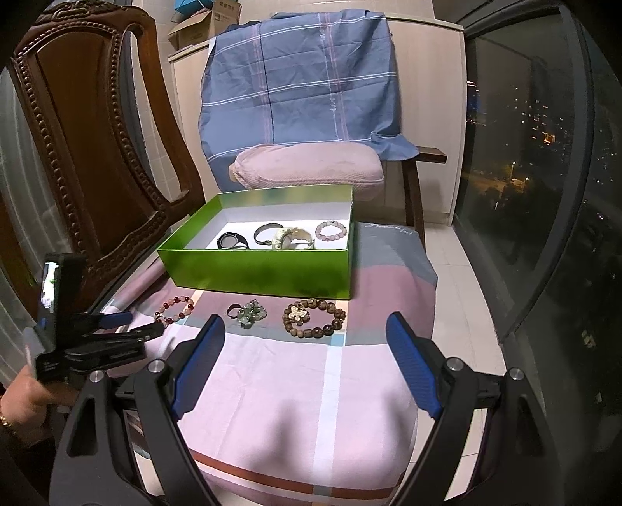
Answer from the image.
Q1. Length of the straight line joining the spot at x=238, y=109 and the spot at x=240, y=76, in cm? A rough figure will do.
A1. 17cm.

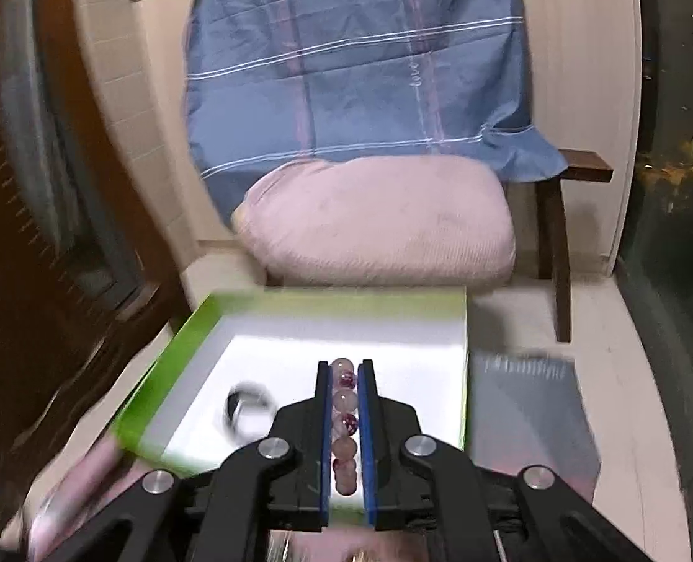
Q2. Length of the straight line joining the spot at x=216, y=200 and the spot at x=214, y=341, in cm? A rough figure will do.
A2. 67cm.

